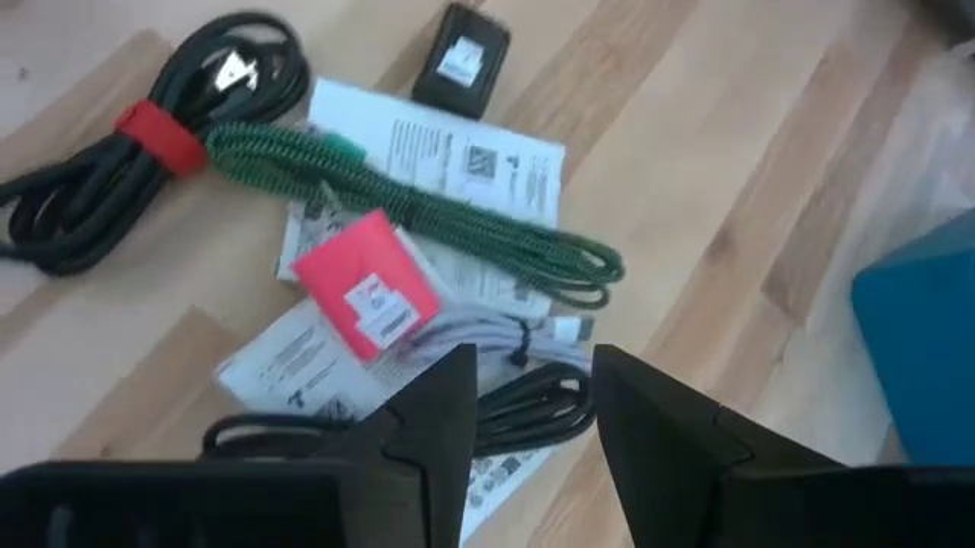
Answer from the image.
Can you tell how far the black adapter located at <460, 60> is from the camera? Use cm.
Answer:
20.4 centimeters
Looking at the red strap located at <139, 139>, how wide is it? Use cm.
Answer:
1.5 centimeters
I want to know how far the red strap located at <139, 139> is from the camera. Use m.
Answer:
0.167 meters
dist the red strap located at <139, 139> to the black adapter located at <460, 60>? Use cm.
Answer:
12.2 centimeters
